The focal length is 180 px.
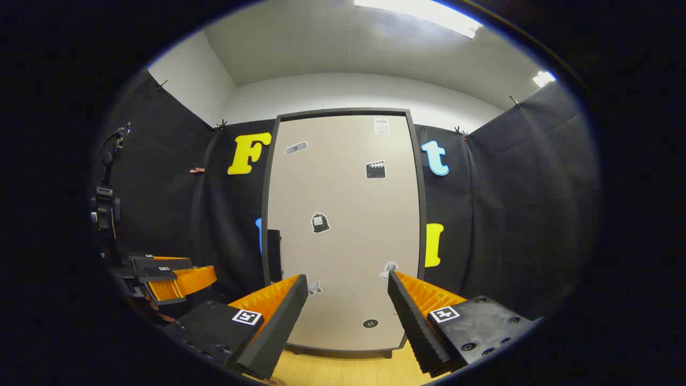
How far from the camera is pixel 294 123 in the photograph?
0.439 metres

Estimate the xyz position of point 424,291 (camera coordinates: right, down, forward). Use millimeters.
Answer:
(56, 75, 93)

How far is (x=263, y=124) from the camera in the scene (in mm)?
991

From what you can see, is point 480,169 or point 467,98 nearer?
point 480,169

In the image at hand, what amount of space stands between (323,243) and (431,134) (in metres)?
1.170

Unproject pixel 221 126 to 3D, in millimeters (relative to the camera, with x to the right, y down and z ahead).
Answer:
(-953, -620, 970)

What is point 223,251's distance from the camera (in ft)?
2.503

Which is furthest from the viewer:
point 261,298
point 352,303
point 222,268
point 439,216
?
point 439,216

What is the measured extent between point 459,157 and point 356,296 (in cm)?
114.5

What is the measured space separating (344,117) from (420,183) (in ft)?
0.928

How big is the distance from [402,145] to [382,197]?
157 millimetres

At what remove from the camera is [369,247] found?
0.354m

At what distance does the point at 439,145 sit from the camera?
1.022 meters

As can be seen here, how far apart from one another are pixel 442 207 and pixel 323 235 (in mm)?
909

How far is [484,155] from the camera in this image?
755 millimetres

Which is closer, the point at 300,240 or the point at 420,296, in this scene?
the point at 420,296

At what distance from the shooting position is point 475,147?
0.843 meters

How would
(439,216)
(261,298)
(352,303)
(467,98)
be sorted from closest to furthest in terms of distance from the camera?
(261,298) → (352,303) → (439,216) → (467,98)

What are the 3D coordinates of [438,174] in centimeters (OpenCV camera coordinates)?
(60.9, -16.6, 97.6)

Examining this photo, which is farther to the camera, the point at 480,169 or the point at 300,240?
the point at 480,169

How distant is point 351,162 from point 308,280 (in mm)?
331

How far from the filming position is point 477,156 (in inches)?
32.35

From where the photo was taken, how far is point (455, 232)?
0.880 metres
